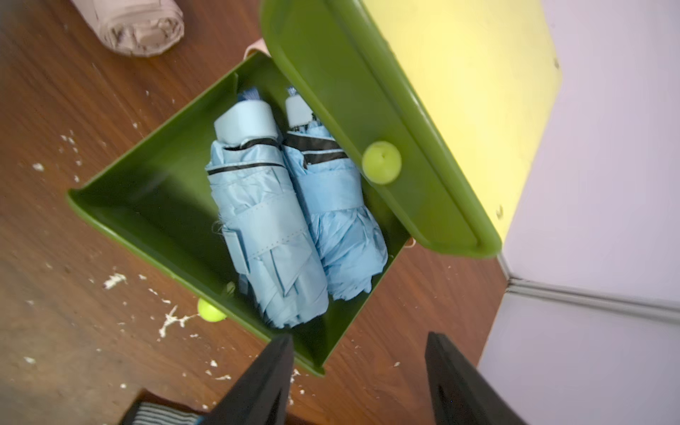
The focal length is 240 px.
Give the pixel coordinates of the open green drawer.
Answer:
(147, 206)

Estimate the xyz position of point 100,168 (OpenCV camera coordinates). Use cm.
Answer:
(-22.6, -3.8, 21.6)

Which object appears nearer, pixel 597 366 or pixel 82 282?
pixel 82 282

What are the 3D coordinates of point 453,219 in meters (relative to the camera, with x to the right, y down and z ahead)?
(0.066, 0.004, 0.148)

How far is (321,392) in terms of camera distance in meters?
0.327

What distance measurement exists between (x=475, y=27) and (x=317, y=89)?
101mm

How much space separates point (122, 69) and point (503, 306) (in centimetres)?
83.4

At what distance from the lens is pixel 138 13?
0.671 ft

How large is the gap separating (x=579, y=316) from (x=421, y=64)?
0.684 m

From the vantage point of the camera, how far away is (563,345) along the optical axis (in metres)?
0.500

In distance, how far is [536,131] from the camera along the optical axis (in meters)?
0.187

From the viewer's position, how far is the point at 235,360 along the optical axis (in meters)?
0.269

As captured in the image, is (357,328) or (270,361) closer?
(270,361)

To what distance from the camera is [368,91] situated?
0.115 m

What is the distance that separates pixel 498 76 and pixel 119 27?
301 millimetres

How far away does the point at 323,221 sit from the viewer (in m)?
0.200

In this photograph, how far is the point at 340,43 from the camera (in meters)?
0.104

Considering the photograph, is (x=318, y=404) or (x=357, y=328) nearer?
(x=318, y=404)
